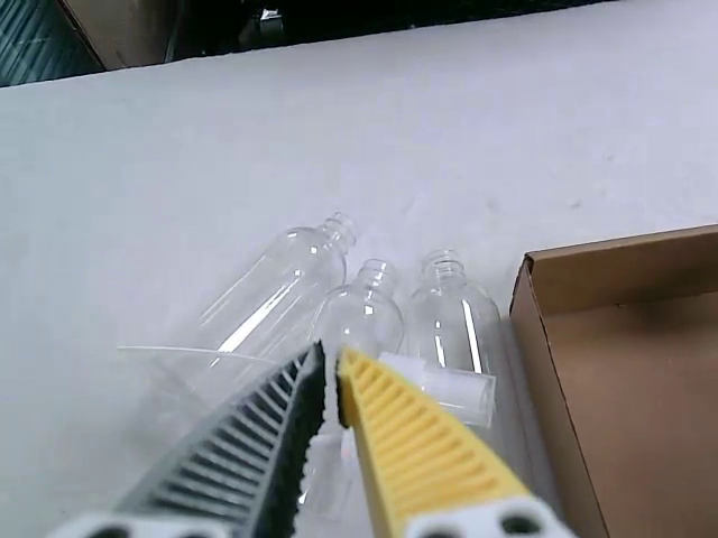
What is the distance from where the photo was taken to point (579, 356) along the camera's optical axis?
23.0 centimetres

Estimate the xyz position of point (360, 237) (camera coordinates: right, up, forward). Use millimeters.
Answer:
(0, 19, 285)

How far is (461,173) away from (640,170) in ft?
0.309

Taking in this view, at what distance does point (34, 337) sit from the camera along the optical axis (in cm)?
28.3

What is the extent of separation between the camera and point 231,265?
0.289 m

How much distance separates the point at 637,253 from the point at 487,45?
8.40 inches

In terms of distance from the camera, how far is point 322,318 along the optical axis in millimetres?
262

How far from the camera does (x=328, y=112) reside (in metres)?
0.344

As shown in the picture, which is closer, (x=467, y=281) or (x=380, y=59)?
(x=467, y=281)

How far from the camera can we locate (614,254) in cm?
20.2

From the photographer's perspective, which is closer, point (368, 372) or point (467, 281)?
point (368, 372)

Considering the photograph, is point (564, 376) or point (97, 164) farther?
point (97, 164)

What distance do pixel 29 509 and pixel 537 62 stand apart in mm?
378

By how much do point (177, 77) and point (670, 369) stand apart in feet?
1.239

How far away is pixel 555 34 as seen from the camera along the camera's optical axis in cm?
34.5

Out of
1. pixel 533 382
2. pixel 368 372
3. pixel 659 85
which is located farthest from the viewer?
pixel 659 85

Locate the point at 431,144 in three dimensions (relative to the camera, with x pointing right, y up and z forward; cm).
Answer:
(4.3, 7.8, 31.3)

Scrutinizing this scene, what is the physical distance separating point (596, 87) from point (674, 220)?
103 mm

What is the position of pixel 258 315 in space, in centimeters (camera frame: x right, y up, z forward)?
(-5.5, -2.4, 27.1)

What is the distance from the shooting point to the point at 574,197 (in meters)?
0.274

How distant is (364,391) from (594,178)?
218mm

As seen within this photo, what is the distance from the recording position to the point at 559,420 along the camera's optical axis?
0.184 m

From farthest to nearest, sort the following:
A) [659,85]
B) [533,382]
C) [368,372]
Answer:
[659,85]
[533,382]
[368,372]
